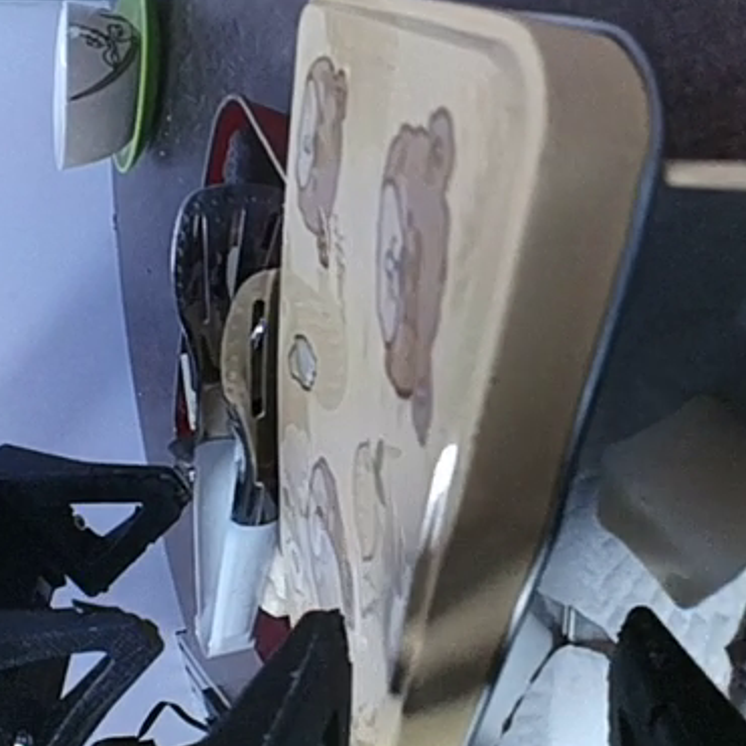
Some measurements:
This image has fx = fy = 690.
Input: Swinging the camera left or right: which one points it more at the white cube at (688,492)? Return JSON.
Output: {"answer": "right"}
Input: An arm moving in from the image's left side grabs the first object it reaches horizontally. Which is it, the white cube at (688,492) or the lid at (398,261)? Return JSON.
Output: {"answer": "the lid"}
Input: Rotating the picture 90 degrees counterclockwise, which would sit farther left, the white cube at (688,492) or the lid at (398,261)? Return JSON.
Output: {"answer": "the lid"}
